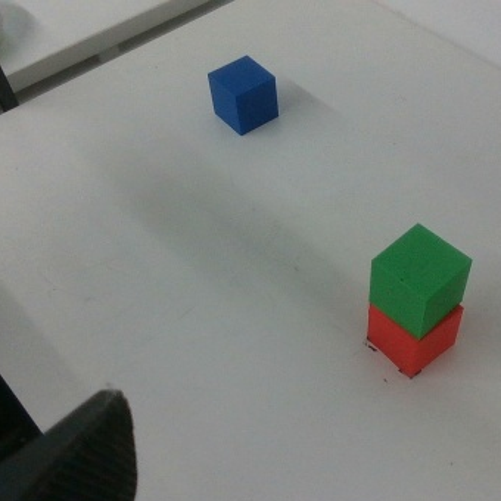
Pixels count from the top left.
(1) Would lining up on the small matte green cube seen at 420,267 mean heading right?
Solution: yes
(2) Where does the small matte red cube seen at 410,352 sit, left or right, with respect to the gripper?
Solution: right
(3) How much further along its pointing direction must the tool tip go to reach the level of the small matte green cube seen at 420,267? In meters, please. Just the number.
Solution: 0.318
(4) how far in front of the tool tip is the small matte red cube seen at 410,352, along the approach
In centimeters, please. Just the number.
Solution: 33.9
